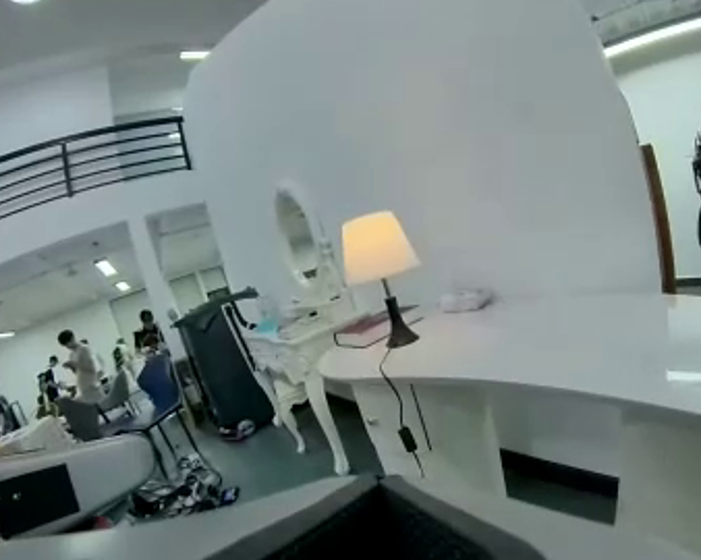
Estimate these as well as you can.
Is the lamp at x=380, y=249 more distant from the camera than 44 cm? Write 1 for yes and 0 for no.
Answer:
1
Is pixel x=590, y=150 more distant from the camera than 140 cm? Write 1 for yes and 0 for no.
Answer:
0
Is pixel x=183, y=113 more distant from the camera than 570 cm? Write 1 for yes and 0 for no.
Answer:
0
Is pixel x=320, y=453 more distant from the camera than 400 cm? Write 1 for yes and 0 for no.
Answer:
0
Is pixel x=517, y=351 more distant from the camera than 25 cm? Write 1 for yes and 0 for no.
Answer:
1
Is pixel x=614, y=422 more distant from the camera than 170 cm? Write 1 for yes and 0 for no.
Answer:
0
